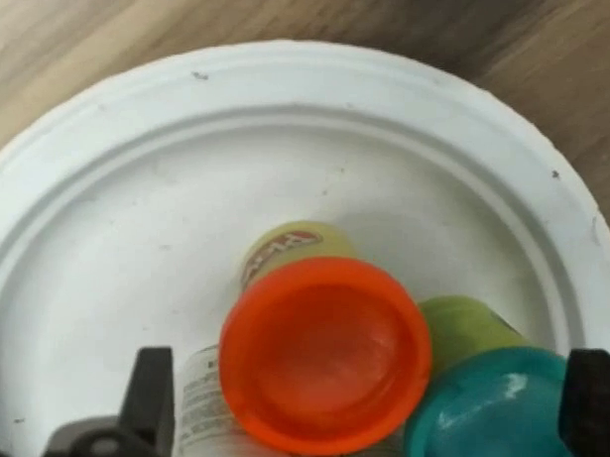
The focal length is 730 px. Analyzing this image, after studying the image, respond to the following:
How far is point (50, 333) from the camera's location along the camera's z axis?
218mm

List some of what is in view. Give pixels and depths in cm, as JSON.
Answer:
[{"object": "red-lidded yellow tub", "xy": [325, 359], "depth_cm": 17.2}, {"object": "teal-lidded green tub", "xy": [499, 437], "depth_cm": 18.5}]

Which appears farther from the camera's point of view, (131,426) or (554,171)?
(554,171)

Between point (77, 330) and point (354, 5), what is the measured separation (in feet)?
0.411

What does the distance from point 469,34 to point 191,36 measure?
0.076 meters

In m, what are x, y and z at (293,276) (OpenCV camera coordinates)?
(-0.003, 0.011, 0.163)

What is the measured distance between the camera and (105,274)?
21.5cm

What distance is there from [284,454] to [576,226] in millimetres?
101

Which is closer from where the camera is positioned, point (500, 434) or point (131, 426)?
point (131, 426)

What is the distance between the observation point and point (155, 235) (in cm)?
21.3

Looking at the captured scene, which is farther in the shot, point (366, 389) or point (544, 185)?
point (544, 185)

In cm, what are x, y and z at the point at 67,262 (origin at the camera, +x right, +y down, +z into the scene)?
(-7.0, 1.0, 21.0)

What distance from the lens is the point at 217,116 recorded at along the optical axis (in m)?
0.187

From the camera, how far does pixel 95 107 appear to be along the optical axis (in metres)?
0.180

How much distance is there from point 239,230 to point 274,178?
0.019 m

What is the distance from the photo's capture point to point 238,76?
0.181 meters

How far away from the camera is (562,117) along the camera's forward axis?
0.219 metres

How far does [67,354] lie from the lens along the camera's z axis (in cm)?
22.2
